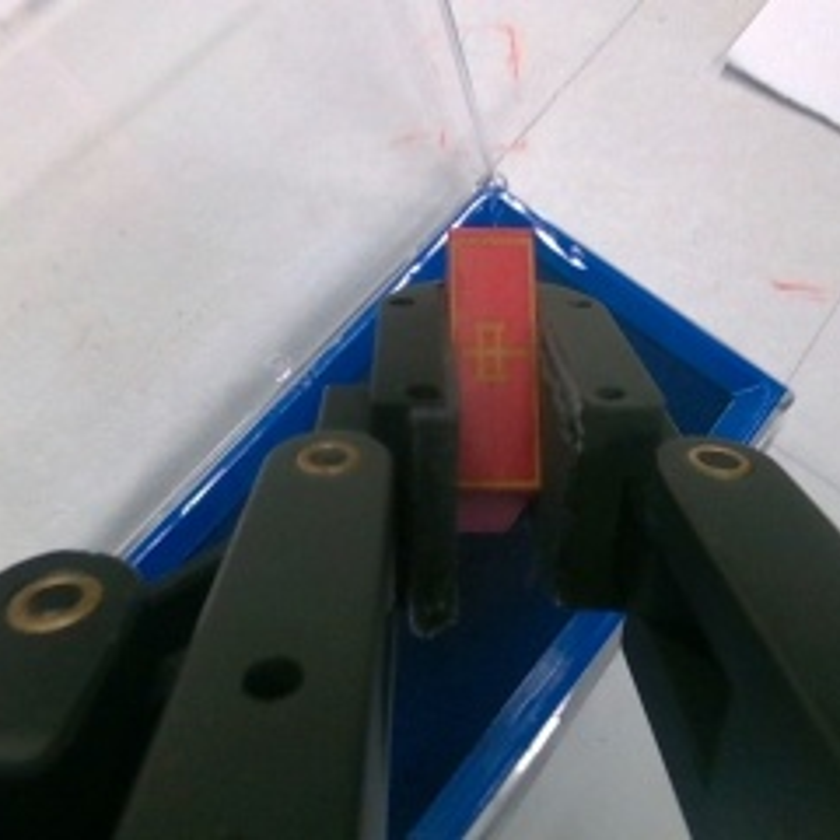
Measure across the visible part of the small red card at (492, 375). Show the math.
Real span ≈ 4.3 cm
Opposite edges: (490, 228), (496, 529)
Span in pixels = √((496 − 490)² + (529 − 228)²) = 301 px
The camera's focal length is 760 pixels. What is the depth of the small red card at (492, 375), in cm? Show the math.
Distance = focal length × real span / span in pixels = 760 × 4.3 / 301 = 10.9 cm
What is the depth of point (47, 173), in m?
0.197
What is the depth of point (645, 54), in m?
0.213
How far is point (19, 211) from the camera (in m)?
0.193
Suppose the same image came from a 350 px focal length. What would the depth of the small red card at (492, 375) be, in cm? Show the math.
Distance = focal length × real span / span in pixels = 350 × 4.3 / 301 = 5.0 cm
